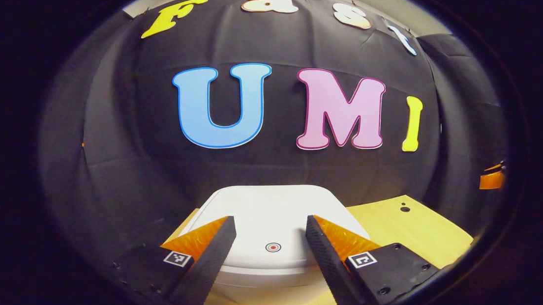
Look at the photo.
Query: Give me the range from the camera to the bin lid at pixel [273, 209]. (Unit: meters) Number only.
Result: 0.206
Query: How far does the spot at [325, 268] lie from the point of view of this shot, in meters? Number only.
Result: 0.072
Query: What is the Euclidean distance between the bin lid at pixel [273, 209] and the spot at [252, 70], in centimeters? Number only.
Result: 45.0
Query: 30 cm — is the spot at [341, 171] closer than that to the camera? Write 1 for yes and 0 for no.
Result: 0
